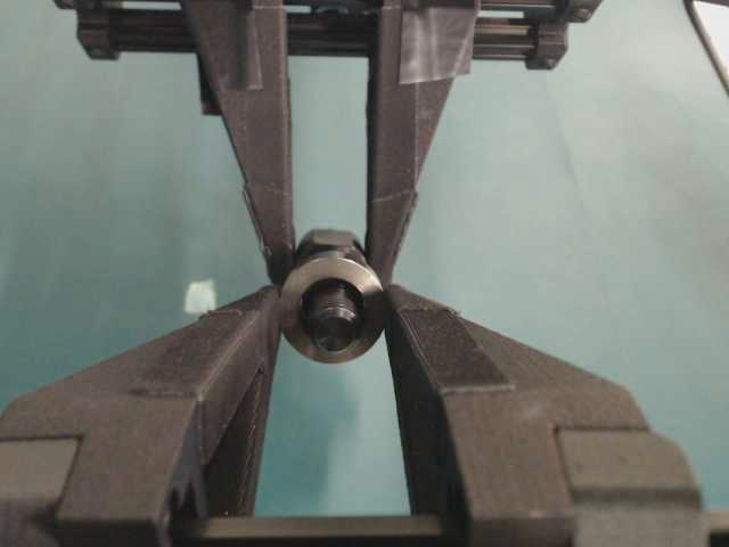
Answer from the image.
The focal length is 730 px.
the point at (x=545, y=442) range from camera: 2.9 inches
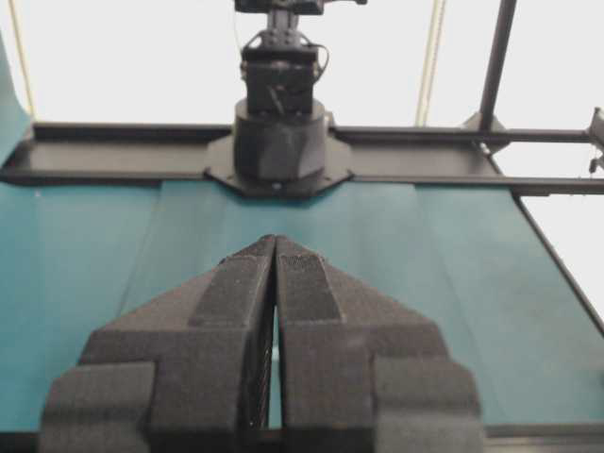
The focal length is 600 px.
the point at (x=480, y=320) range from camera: 20.2 inches
